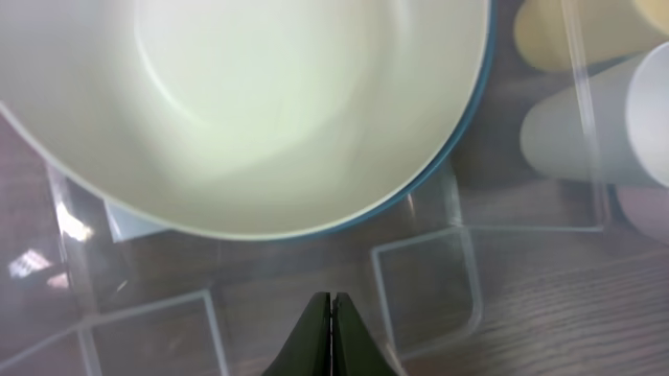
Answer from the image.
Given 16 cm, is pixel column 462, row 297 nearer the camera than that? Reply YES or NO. NO
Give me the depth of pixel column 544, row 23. 21.7 cm
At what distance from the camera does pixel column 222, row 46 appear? 18.0 cm
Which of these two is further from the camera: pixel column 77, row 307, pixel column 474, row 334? pixel column 474, row 334
